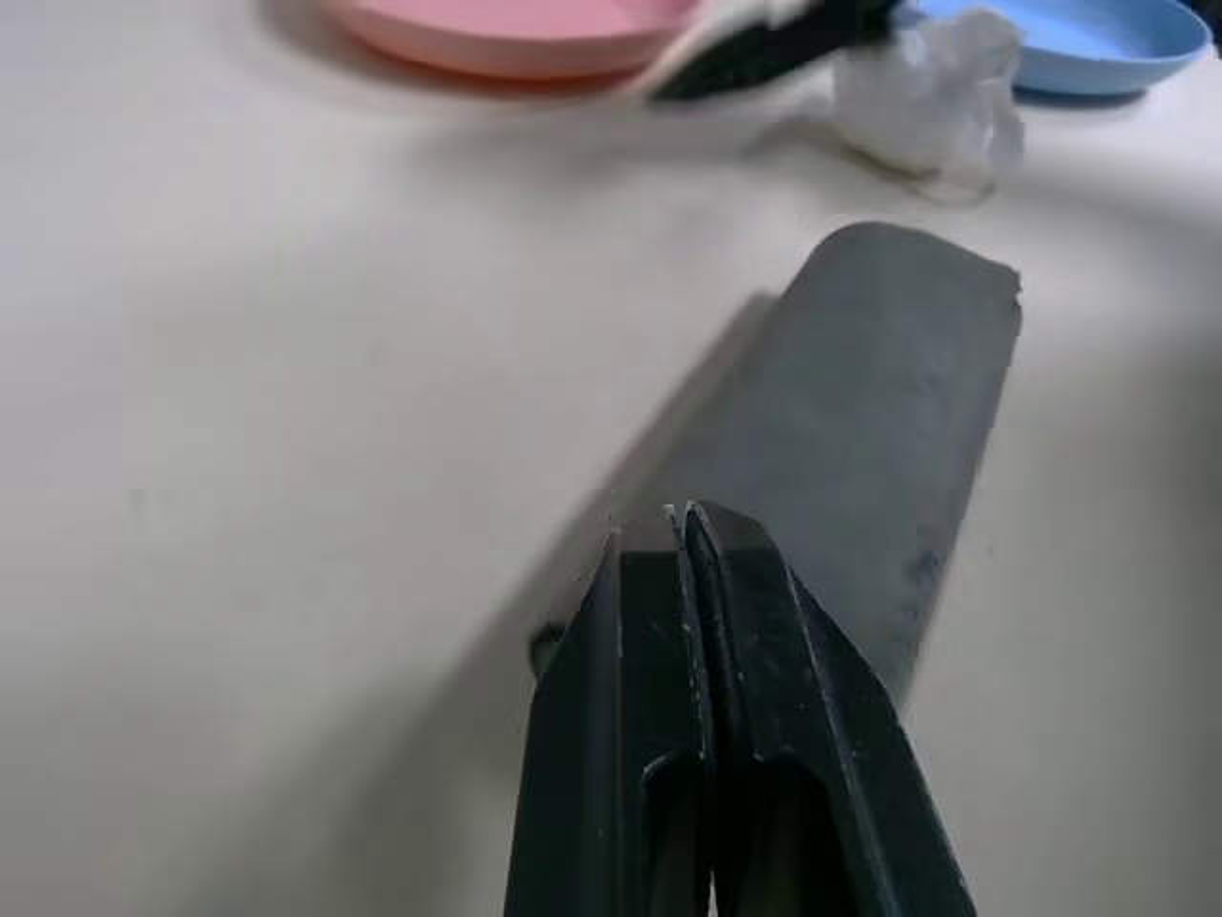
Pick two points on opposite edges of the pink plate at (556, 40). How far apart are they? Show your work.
Actual size ≈ 12.8 cm
Opposite edges: (361, 40), (673, 40)
Size in pixels = 673 − 361 = 312 px
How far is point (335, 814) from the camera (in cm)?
11.6
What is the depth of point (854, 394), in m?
0.152
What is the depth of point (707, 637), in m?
0.069
